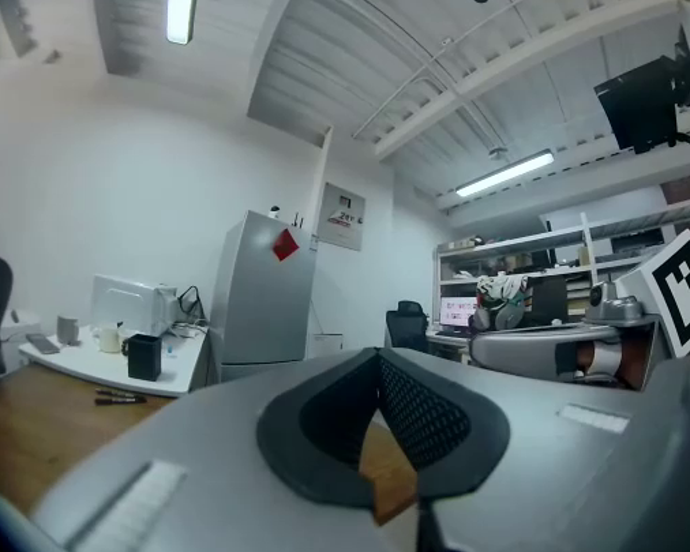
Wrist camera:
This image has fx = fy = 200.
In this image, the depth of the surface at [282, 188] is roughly 72.9 in.
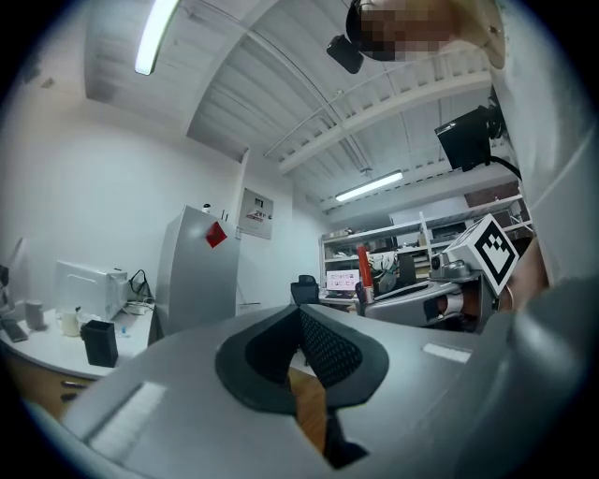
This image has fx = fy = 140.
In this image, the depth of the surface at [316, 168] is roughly 93.7 in.
